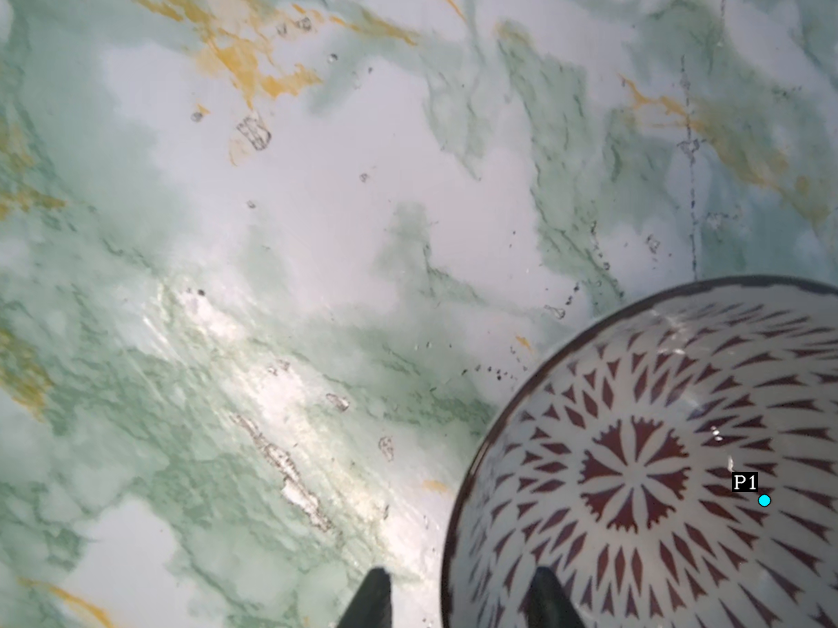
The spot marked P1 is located 10 cm from the end effector's fingertips.
